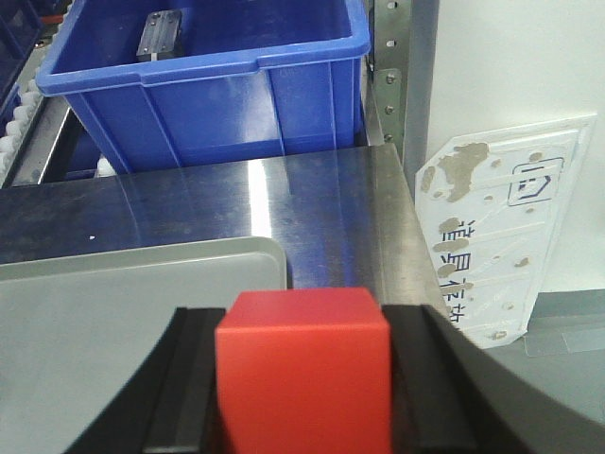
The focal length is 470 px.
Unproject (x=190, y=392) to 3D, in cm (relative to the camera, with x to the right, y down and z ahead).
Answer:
(-2.0, 3.3, 8.5)

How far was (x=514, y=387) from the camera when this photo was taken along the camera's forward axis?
0.260 feet

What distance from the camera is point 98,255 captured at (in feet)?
1.456

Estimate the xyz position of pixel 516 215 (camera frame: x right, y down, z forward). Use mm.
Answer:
(430, 11, 948)

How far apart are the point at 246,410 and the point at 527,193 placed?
940 mm

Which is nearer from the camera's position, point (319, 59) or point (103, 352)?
point (103, 352)

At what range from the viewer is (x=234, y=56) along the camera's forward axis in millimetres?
471

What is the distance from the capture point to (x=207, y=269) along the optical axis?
43.7 centimetres

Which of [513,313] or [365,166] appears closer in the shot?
[365,166]

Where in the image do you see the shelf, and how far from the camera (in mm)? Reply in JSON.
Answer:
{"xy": [395, 85], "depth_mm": 675}

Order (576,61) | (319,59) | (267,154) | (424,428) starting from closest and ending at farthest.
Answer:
(424,428), (319,59), (267,154), (576,61)

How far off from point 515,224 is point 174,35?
2.419 feet

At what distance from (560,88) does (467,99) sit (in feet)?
0.493

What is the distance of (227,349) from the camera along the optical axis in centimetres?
9.0

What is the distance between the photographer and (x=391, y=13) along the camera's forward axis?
0.608 metres

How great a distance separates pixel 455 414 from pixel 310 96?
0.453 metres

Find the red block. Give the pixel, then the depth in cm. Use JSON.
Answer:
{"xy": [302, 364], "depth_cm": 9.1}

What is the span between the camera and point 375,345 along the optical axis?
0.092 metres

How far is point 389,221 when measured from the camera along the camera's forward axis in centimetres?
45.6
